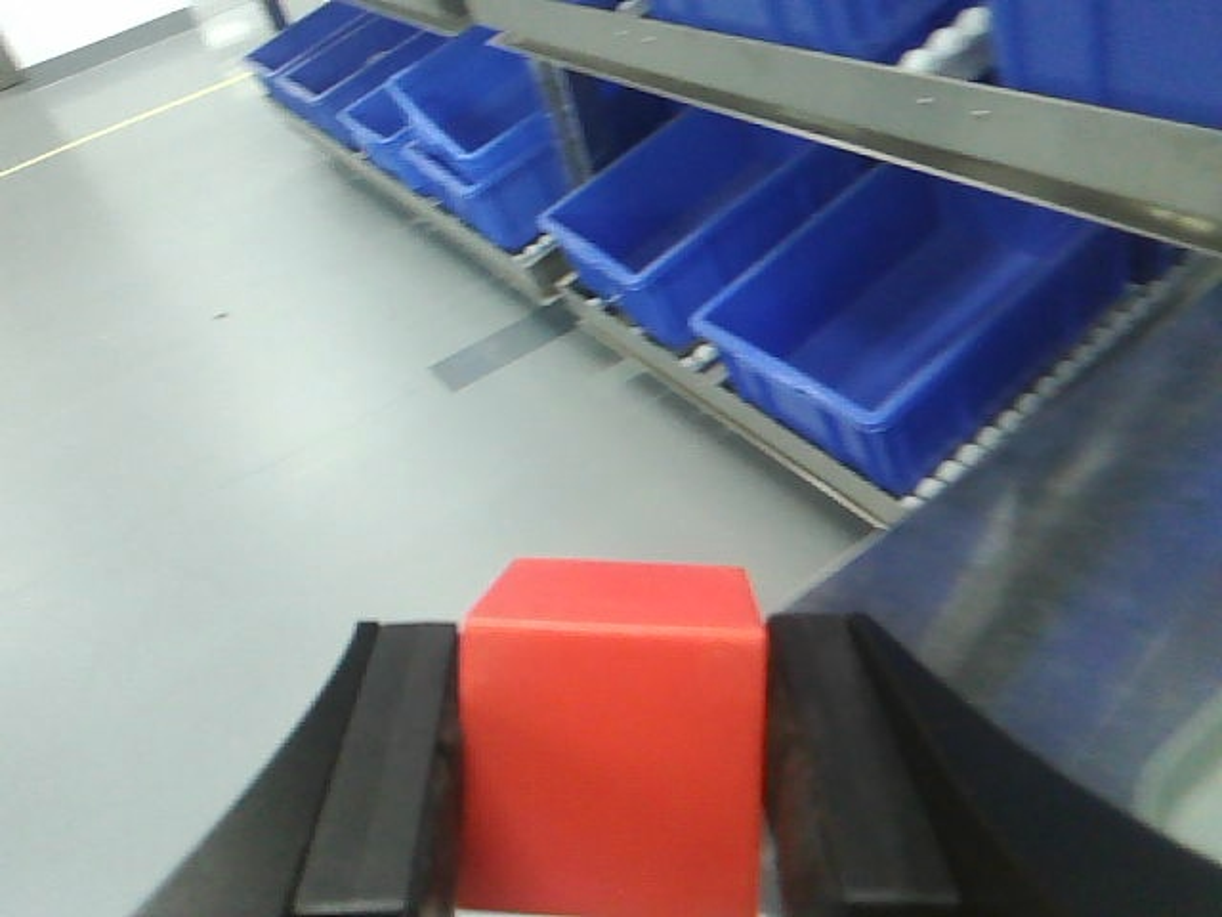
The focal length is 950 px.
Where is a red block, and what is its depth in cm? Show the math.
Position in the image: (613, 677)
Edges: (464, 737), (762, 739)
Size in pixels = √((762 − 464)² + (739 − 737)²) = 298 px
Real size ≈ 3.2 cm
Distance from the camera = focal length × real size ÷ size in pixels = 950 × 3.2 ÷ 298 = 10.2 cm
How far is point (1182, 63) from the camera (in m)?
0.54
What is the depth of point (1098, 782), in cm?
30.9
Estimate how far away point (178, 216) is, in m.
3.03
